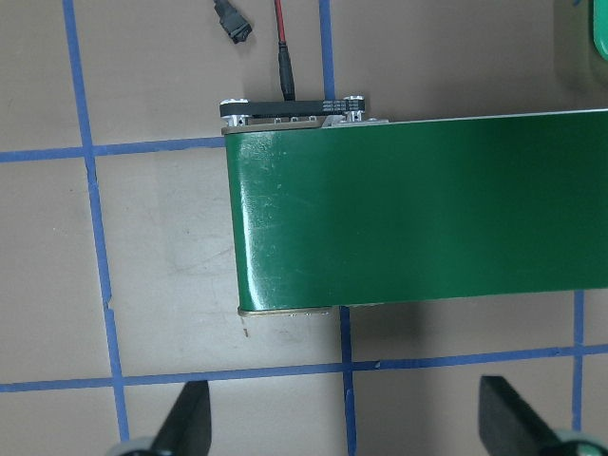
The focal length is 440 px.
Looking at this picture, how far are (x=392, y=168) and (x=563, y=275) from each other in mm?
172

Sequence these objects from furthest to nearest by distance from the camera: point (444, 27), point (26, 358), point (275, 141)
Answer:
point (26, 358) → point (444, 27) → point (275, 141)

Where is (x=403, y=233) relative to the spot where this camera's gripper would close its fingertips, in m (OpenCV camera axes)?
(0.068, -0.054, 0.208)

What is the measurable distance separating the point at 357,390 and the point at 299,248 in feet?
0.617

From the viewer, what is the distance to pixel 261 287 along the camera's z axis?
372mm

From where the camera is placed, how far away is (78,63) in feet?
1.369

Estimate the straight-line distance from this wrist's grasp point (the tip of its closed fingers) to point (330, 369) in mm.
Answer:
310

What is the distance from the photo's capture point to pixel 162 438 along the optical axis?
11.2 cm

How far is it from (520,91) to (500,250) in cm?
16.4

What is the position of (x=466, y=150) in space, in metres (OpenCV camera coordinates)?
(0.131, -0.065, 0.360)

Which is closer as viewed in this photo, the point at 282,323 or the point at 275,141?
the point at 275,141

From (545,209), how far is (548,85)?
0.137 m

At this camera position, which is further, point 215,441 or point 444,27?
point 215,441

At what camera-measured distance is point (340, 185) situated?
1.191 feet

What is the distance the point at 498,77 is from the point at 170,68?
0.312 meters

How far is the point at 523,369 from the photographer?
45.8cm

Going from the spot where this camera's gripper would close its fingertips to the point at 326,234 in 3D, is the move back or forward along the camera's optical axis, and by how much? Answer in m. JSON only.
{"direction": "forward", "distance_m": 0.208}

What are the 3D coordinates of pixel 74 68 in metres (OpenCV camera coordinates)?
(-0.221, -0.153, 0.418)

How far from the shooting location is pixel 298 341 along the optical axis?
1.489 ft

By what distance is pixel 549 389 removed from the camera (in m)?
0.461

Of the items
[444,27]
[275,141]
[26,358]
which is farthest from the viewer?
[26,358]

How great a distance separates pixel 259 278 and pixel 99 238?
0.184m

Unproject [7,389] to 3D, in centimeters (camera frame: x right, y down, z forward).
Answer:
(-31.5, 16.9, 46.0)

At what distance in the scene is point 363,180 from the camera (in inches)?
14.27

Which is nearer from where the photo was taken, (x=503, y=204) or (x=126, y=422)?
(x=503, y=204)

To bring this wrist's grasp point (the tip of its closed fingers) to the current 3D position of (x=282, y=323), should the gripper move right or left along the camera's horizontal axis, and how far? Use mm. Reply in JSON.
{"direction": "left", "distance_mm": 37}

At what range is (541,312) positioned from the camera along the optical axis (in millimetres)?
450
